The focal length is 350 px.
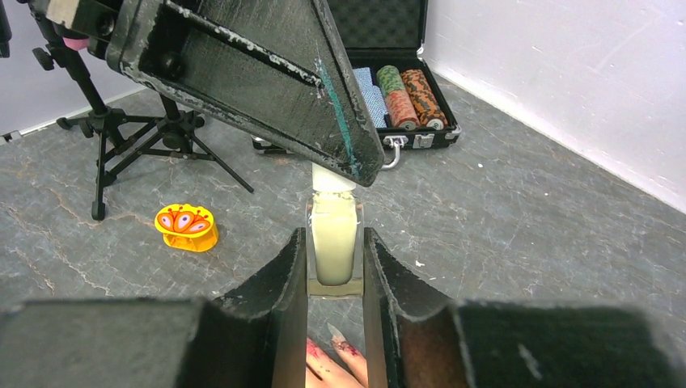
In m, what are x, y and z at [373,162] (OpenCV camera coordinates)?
(0.011, -0.011, 0.118)

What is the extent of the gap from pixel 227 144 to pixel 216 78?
16.37 inches

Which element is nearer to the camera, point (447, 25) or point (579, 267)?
point (579, 267)

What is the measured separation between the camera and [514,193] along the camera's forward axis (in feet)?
1.606

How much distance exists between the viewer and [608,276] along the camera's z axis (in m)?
0.418

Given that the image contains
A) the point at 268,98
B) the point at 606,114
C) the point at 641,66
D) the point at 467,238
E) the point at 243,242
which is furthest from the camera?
the point at 606,114

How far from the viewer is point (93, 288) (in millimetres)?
357

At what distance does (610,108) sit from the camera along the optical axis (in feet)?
1.699

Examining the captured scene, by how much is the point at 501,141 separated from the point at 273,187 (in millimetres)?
366

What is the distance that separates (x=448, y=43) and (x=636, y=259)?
453 mm

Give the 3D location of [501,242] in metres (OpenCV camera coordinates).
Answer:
(0.201, 0.060, 0.436)

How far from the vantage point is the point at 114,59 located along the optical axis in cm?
9.8

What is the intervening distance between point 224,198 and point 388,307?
0.403 m

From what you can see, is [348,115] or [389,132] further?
[389,132]

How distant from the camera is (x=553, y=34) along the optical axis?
0.521 m

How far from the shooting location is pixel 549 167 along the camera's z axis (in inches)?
20.83

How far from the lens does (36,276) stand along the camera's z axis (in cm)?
36.0

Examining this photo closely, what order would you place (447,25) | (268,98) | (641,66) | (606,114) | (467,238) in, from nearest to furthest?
(268,98) → (467,238) → (641,66) → (606,114) → (447,25)

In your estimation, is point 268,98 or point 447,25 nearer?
point 268,98

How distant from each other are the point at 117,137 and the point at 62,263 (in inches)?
6.61

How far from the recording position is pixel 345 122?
0.114 meters

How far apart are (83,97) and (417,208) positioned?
0.574 m

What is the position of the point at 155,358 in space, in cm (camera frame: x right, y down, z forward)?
(-1.7, 1.5, 3.1)
